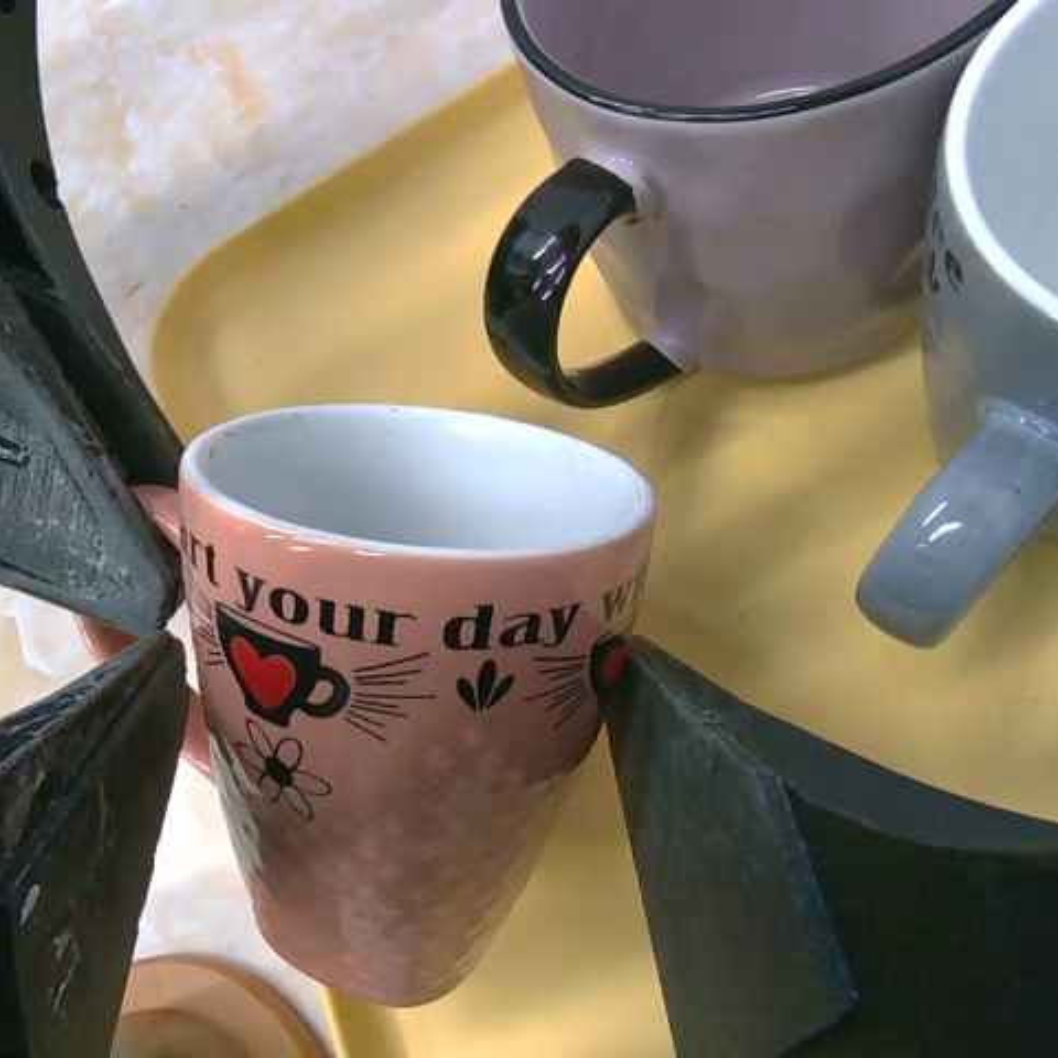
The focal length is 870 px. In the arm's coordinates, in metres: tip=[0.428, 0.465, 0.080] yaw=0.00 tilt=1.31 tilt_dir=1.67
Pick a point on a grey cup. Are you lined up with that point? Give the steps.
Grey cup: pixel (990, 413)
Going straight down, the gripper lands at: (399, 653)
Error right in the picture ≈ 0.091 m
Error up in the picture ≈ 0.021 m
Picture right, in the arm's axes = (cos(yaw), sin(yaw)) = (cos(0.00), sin(0.00)) = (1.000, 0.000)
Picture up, in the arm's axes = (-sin(yaw), cos(yaw)) = (0.000, 1.000)
Move = error right × picture right + error up × picture up = 0.091 × (1.000, 0.000) + 0.021 × (0.000, 1.000) = (0.091, 0.021) m
Goal = tip + move = (0.428, 0.465) + (0.091, 0.021) = (0.519, 0.486) m
Distance to move = √(0.091² + 0.021²) = 0.093 m
Lined up (within 0.02 m)? 0.093 ≥ 0.02, so no
